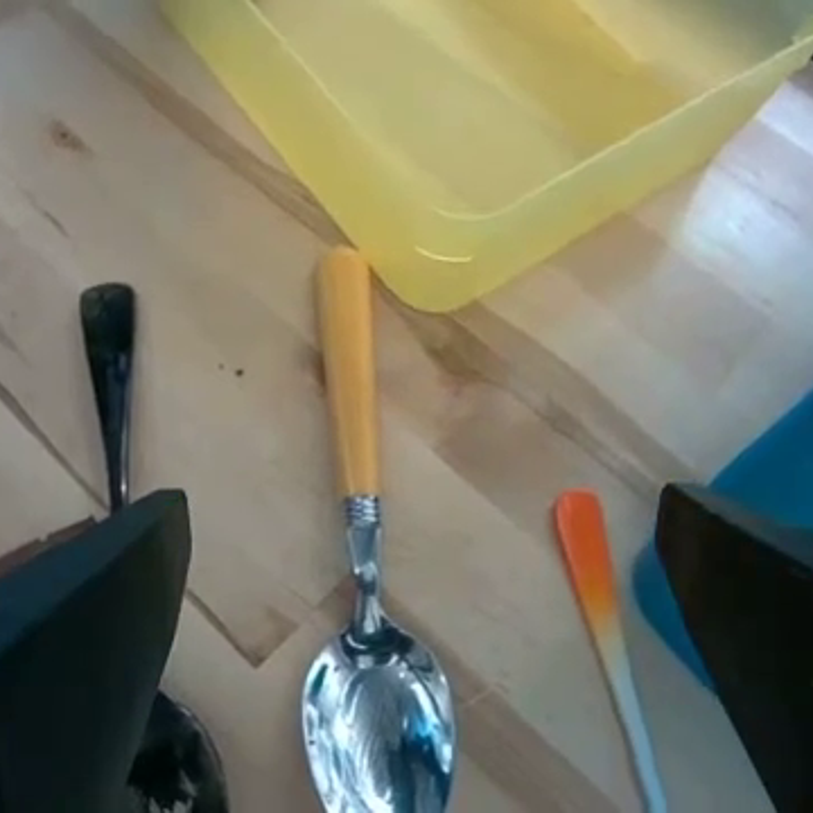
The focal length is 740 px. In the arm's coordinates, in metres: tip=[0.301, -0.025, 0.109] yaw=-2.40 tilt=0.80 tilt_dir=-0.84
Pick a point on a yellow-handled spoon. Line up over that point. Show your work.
Yellow-handled spoon: at (362, 556)
Spot straight below the gripper: (404, 635)
Gap right in the picture ≈ -0.012 m
Gap up in the picture ≈ 0.024 m
Picture right, in the arm's axes = (cos(yaw), sin(yaw)) = (cos(-2.40), sin(-2.40)) = (-0.737, -0.675)
Picture up, in the arm's axes = (-sin(yaw), cos(yaw)) = (0.675, -0.737)
Move = gap right · picture right + gap up · picture up = -0.012 · (-0.737, -0.675) + 0.024 · (0.675, -0.737) = (0.025, -0.010) m
Goal = tip + move = (0.301, -0.025) + (0.025, -0.010) = (0.326, -0.035) m
Distance to move = √(0.025² + (-0.010)²) = 0.027 m
Lined up to begin with (within 0.02 m)? 0.027 ≥ 0.02, so no
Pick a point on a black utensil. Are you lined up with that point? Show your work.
Black utensil: at (107, 376)
Spot straight below the gripper: (404, 635)
Gap right in the picture ≈ -0.098 m
Gap up in the picture ≈ 0.081 m
Picture right, in the arm's axes = (cos(yaw), sin(yaw)) = (cos(-2.40), sin(-2.40)) = (-0.737, -0.675)
Picture up, in the arm's axes = (-sin(yaw), cos(yaw)) = (0.675, -0.737)
Move = gap right · picture right + gap up · picture up = -0.098 · (-0.737, -0.675) + 0.081 · (0.675, -0.737) = (0.127, 0.006) m
Goal = tip + move = (0.301, -0.025) + (0.127, 0.006) = (0.428, -0.019) m
Distance to move = √(0.127² + 0.006²) = 0.127 m
Lined up (within 0.02 m)? 0.127 ≥ 0.02, so no
